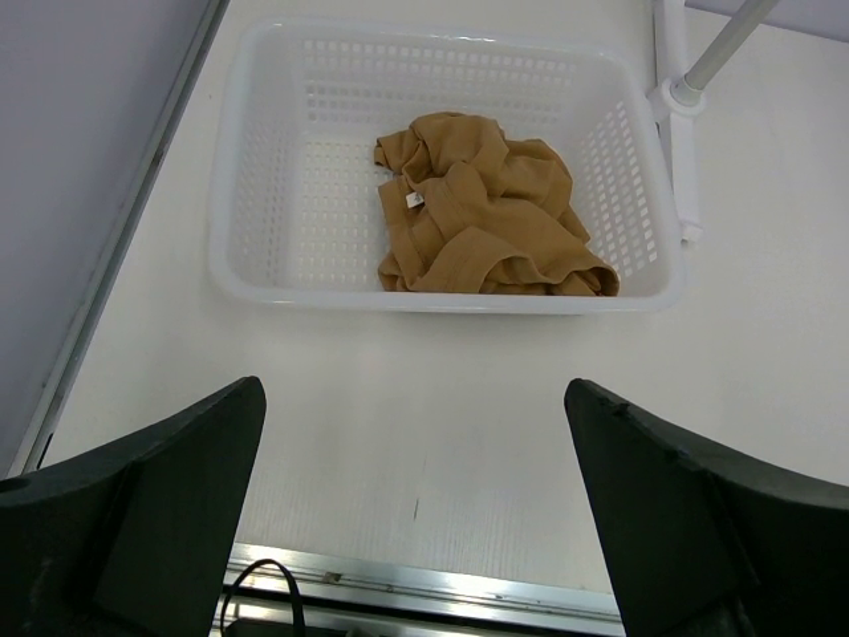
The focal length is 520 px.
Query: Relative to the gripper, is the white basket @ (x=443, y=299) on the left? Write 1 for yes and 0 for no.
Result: 0
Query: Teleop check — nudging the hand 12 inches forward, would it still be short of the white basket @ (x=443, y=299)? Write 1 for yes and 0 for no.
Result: 0
